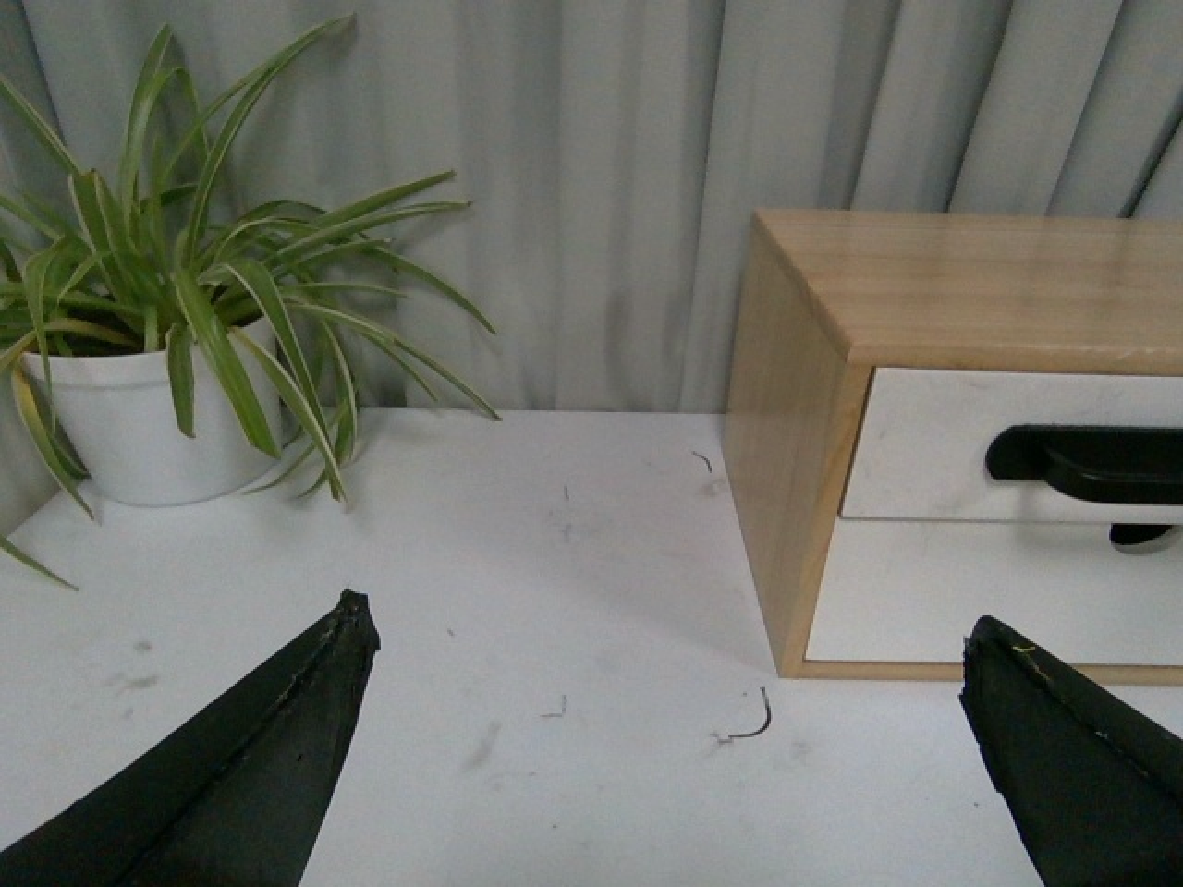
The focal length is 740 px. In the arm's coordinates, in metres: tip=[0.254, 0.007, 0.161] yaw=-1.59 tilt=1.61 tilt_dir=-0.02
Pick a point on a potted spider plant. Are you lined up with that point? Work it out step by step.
Potted spider plant: pixel (169, 350)
Going straight down, the gripper lands: below the picture
Error right in the picture: about -0.254 m
Error up in the picture: about 0.330 m
Picture right, in the arm's axes = (cos(yaw), sin(yaw)) = (cos(-1.59), sin(-1.59)) = (-0.019, -1.000)
Picture up, in the arm's axes = (-sin(yaw), cos(yaw)) = (1.000, -0.019)
Move = error right * picture right + error up * picture up = -0.254 * (-0.019, -1.000) + 0.330 * (1.000, -0.019) = (0.335, 0.248) m
Target = tip + move = (0.254, 0.007) + (0.335, 0.248) = (0.589, 0.255) m
Length of the move = sqrt(0.335^2 + 0.248^2) = 0.417 m
Lined up (within 0.02 m)? 0.417 >= 0.02, so no
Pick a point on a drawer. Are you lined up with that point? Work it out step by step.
Drawer: pixel (925, 444)
Going straight down, the gripper lands: below the picture
Error right in the picture: about 0.147 m
Error up in the picture: about 0.220 m
Picture right, in the arm's axes = (cos(yaw), sin(yaw)) = (cos(-1.59), sin(-1.59)) = (-0.019, -1.000)
Picture up, in the arm's axes = (-sin(yaw), cos(yaw)) = (1.000, -0.019)
Move = error right * picture right + error up * picture up = 0.147 * (-0.019, -1.000) + 0.220 * (1.000, -0.019) = (0.217, -0.151) m
Target = tip + move = (0.254, 0.007) + (0.217, -0.151) = (0.471, -0.144) m
Length of the move = sqrt(0.217^2 + (-0.151)^2) = 0.264 m
Lined up (within 0.02 m)? 0.264 >= 0.02, so no
